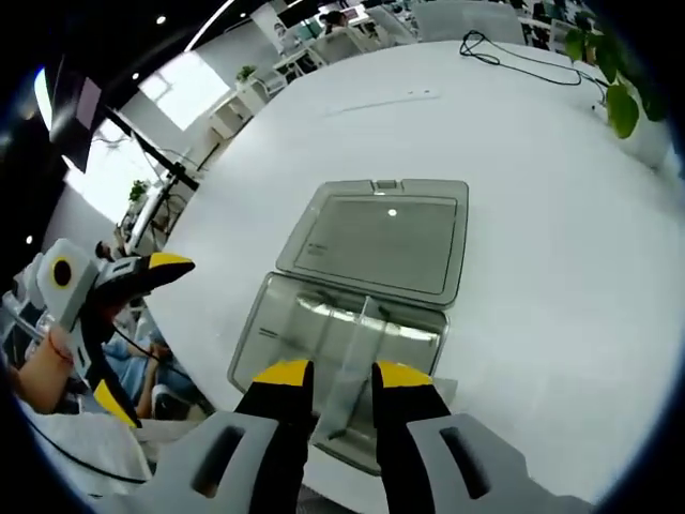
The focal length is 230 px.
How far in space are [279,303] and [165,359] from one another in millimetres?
1124

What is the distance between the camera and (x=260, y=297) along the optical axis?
20.0 centimetres

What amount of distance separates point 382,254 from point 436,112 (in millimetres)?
271

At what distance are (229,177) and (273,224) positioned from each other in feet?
1.067

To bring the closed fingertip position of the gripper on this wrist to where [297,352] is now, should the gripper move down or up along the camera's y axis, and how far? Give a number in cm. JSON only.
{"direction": "down", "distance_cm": 2.7}

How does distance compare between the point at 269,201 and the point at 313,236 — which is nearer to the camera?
the point at 313,236

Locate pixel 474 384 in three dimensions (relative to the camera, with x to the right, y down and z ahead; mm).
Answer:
(97, 91, 129)

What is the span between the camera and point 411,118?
296mm

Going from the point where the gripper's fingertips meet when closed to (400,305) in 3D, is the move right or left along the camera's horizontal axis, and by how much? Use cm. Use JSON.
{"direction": "right", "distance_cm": 3.5}

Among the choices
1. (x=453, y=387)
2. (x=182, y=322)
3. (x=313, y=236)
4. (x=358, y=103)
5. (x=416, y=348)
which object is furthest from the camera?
(x=358, y=103)

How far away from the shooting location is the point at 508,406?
10.7 centimetres

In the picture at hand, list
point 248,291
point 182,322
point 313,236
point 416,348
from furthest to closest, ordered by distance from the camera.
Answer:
point 182,322, point 248,291, point 313,236, point 416,348

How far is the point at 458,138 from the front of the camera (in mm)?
237

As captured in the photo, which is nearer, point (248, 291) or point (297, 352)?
point (297, 352)

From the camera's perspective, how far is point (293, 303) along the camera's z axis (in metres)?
0.232

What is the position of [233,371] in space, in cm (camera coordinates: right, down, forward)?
(-10.1, 10.0, 17.4)

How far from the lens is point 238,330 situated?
0.255m

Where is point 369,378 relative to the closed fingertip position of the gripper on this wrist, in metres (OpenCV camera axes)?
(0.018, 0.033, 0.041)

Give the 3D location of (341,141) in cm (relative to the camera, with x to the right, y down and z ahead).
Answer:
(-0.2, -20.1, 34.1)

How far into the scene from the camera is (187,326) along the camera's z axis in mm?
317

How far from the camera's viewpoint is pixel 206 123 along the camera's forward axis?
354.0 cm

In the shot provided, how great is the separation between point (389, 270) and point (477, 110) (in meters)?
0.302

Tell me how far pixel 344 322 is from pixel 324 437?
103 mm

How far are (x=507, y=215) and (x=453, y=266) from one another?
93mm

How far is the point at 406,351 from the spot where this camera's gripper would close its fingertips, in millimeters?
61

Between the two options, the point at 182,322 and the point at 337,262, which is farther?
the point at 182,322

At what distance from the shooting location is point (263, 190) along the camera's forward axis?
0.381m
